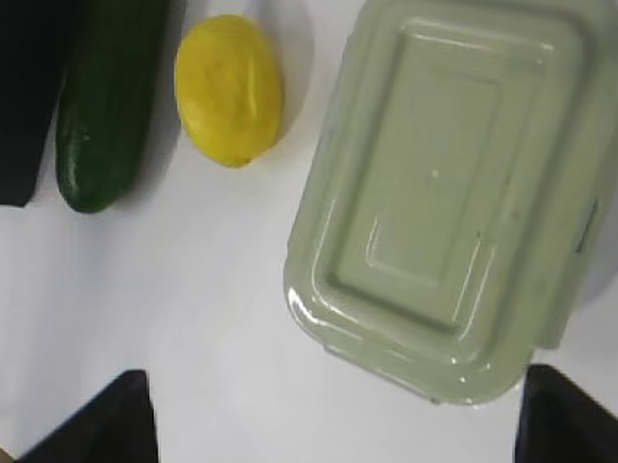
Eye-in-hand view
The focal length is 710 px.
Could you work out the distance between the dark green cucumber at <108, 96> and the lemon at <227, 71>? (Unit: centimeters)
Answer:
8 centimeters
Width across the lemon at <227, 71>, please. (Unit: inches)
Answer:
2 inches
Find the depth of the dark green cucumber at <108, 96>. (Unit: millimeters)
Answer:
364 millimeters
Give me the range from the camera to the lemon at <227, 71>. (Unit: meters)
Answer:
0.32 meters
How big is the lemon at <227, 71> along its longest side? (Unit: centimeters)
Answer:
7 centimeters
